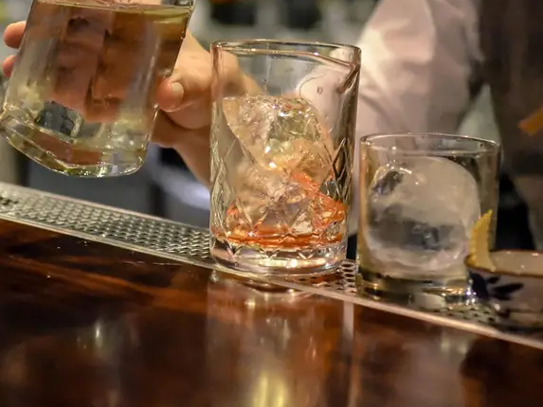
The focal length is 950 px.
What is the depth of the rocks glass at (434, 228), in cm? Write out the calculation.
Edge pixels: (427, 133), (427, 305)
True size ≈ 12.1 cm
Size in pixels = 305 - 133 = 172 px
Depth = focal length * true size / size in pixels = 950 * 12.1 / 172 = 66.8 cm
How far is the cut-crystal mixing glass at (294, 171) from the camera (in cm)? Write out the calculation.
Edge pixels: (285, 41), (282, 275)
True size ≈ 18.5 cm
Size in pixels = sqrt((285 - 282)^2 + (275 - 41)^2) = 234 px
Depth = focal length * true size / size in pixels = 950 * 18.5 / 234 = 75.1 cm
